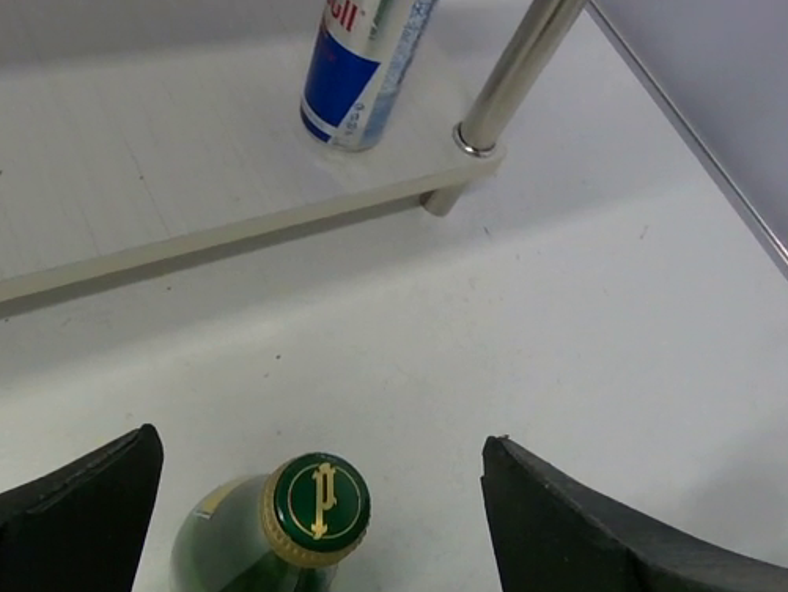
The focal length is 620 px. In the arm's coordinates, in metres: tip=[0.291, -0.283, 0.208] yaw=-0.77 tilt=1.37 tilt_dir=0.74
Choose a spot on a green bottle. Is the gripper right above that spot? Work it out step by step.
Green bottle: pixel (316, 518)
Going straight down, the gripper lands at: (311, 457)
Gap right in the picture ≈ 0.002 m
Gap up in the picture ≈ -0.016 m
Picture right, in the arm's axes = (cos(yaw), sin(yaw)) = (cos(-0.77), sin(-0.77)) = (0.718, -0.696)
Picture up, in the arm's axes = (-sin(yaw), cos(yaw)) = (0.696, 0.718)
Move = gap right × picture right + gap up × picture up = 0.002 × (0.718, -0.696) + (-0.016) × (0.696, 0.718) = (-0.010, -0.013) m
Target = tip + move = (0.291, -0.283) + (-0.010, -0.013) = (0.281, -0.296) m
Length of the move = √((-0.010)² + (-0.013)²) = 0.016 m
Lined up (within 0.02 m)? 0.016 < 0.02, so yes
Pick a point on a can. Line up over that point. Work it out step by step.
Can: pixel (368, 30)
Going straight down, the gripper lands at: (311, 457)
Gap right in the picture ≈ 0.026 m
Gap up in the picture ≈ 0.230 m
Picture right, in the arm's axes = (cos(yaw), sin(yaw)) = (cos(-0.77), sin(-0.77)) = (0.718, -0.696)
Picture up, in the arm's axes = (-sin(yaw), cos(yaw)) = (0.696, 0.718)
Move = gap right × picture right + gap up × picture up = 0.026 × (0.718, -0.696) + 0.230 × (0.696, 0.718) = (0.179, 0.147) m
Target = tip + move = (0.291, -0.283) + (0.179, 0.147) = (0.470, -0.136) m
Length of the move = √(0.179² + 0.147²) = 0.232 m
Already lined up (within 0.02 m)? 0.232 ≥ 0.02, so no
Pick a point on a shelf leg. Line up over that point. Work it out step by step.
Shelf leg: pixel (494, 95)
Going straight down, the gripper lands at: (311, 457)
Gap right in the picture ≈ 0.117 m
Gap up in the picture ≈ 0.261 m
Picture right, in the arm's axes = (cos(yaw), sin(yaw)) = (cos(-0.77), sin(-0.77)) = (0.718, -0.696)
Picture up, in the arm's axes = (-sin(yaw), cos(yaw)) = (0.696, 0.718)
Move = gap right × picture right + gap up × picture up = 0.117 × (0.718, -0.696) + 0.261 × (0.696, 0.718) = (0.266, 0.106) m
Target = tip + move = (0.291, -0.283) + (0.266, 0.106) = (0.557, -0.177) m
Length of the move = √(0.266² + 0.106²) = 0.286 m
Already lined up (within 0.02 m)? 0.286 ≥ 0.02, so no
